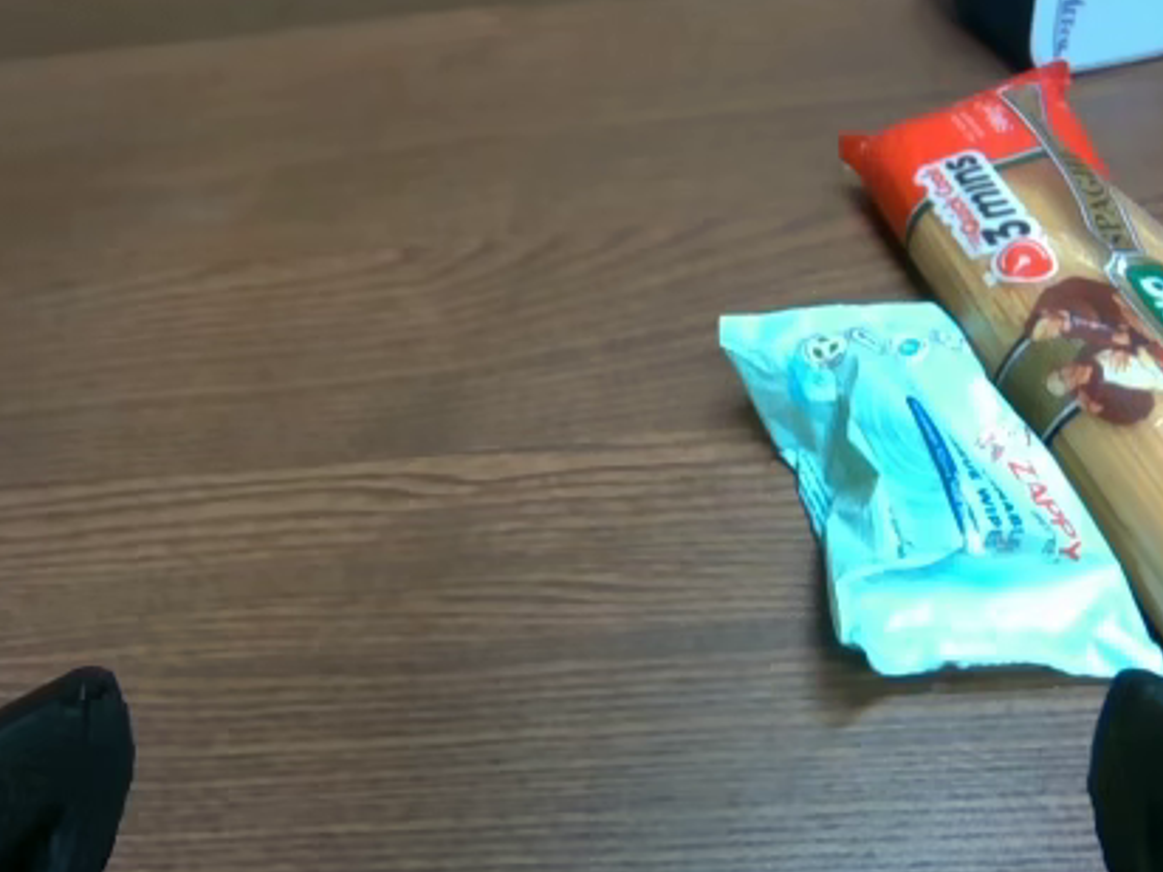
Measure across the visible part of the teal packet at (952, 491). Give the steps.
Physical span ~ 6.7 cm
Edges: (821, 543), (1047, 454)
Apparent span = sqrt((1047 - 821)**2 + (543 - 454)**2) = 243 px
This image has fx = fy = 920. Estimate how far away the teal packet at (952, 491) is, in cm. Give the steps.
Depth = focal length * physical span / apparent span = 920 * 6.7 / 243 = 25.4 cm
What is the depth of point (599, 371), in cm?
33.4
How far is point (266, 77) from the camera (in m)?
0.539
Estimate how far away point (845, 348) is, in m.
0.280
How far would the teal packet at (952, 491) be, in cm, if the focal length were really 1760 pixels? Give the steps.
Depth = focal length * physical span / apparent span = 1760 * 6.7 / 243 = 48.5 cm
